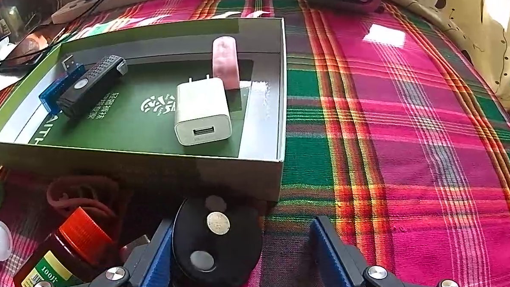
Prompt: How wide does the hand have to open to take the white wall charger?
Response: ~0.031 m

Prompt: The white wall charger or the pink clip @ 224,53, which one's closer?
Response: The white wall charger

